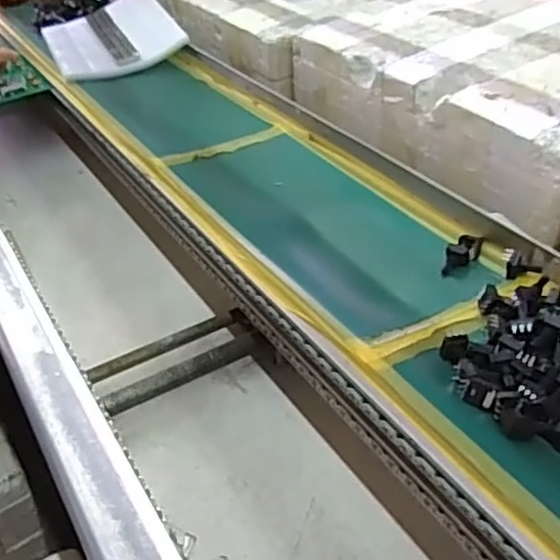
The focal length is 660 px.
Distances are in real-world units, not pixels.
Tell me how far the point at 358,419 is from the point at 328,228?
0.220 metres

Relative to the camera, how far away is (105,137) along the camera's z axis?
0.849 m

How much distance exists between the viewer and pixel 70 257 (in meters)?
0.846

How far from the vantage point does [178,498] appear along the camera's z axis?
0.538 m

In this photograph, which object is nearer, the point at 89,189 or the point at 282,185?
the point at 282,185

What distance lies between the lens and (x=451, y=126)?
28.67 inches

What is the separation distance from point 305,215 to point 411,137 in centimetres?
19.6

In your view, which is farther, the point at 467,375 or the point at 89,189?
the point at 89,189

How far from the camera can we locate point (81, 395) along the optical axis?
48.6 cm

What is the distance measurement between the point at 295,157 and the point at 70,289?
0.311 metres

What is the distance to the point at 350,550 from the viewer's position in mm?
500

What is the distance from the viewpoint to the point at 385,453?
48.7 centimetres

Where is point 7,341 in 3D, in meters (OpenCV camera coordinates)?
(-0.230, 0.052, 0.538)

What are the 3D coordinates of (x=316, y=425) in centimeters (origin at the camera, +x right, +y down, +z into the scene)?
(3.2, 13.2, 59.9)

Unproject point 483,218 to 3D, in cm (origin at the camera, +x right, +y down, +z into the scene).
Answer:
(18.6, -5.5, 64.2)

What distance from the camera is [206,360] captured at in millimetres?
625

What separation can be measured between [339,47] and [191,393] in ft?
1.607

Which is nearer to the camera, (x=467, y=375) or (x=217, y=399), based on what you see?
(x=467, y=375)

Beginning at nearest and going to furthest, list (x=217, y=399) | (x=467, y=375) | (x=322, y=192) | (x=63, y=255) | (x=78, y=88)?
(x=467, y=375) < (x=217, y=399) < (x=322, y=192) < (x=63, y=255) < (x=78, y=88)

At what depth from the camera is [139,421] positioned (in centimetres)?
60.5

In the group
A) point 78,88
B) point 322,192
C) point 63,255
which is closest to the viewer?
point 322,192

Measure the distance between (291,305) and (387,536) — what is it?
0.644 feet

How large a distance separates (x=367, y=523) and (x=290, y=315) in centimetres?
17.5
